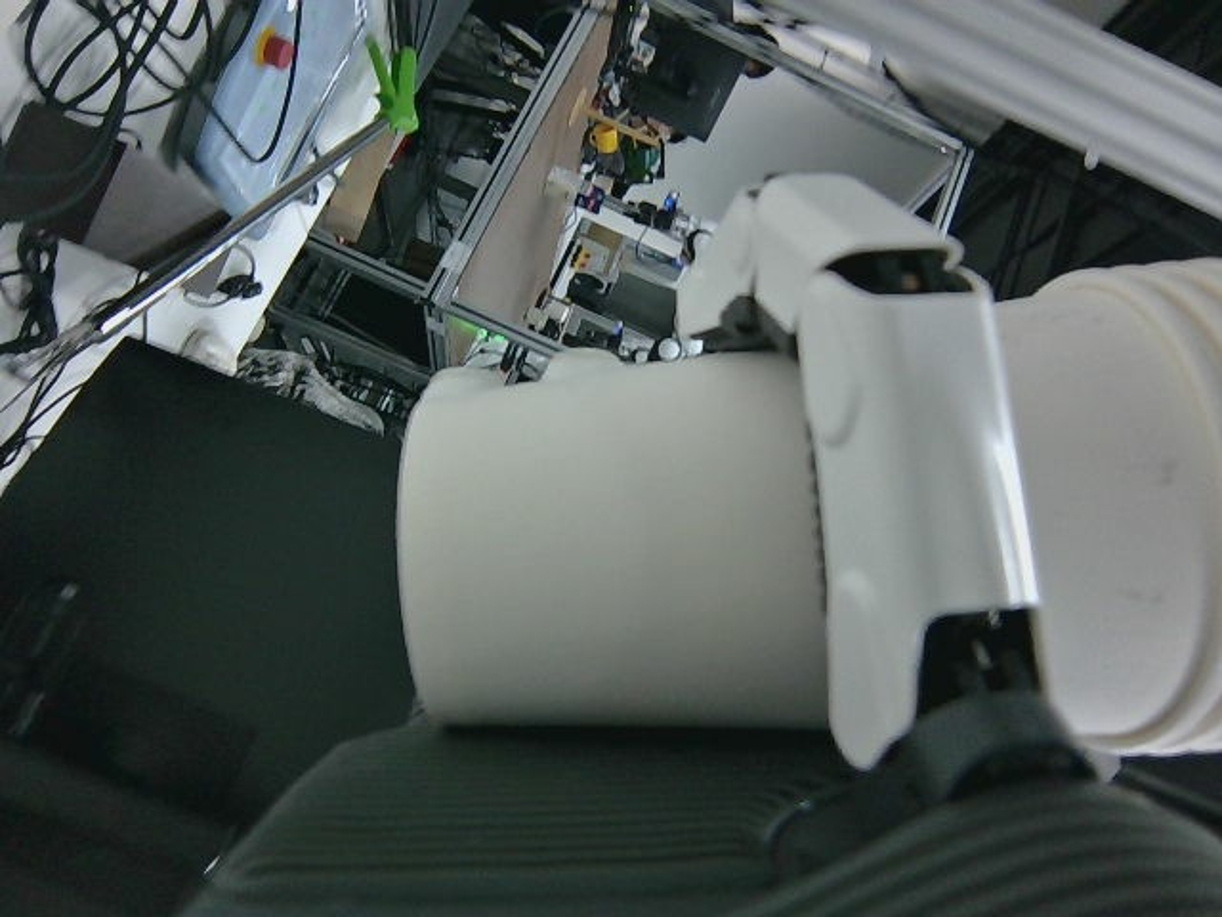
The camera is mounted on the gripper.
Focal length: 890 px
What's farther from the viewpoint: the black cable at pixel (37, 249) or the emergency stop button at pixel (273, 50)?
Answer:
the emergency stop button
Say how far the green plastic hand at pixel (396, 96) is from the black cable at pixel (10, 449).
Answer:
19.7 inches
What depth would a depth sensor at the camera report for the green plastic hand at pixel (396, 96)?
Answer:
35.9 inches
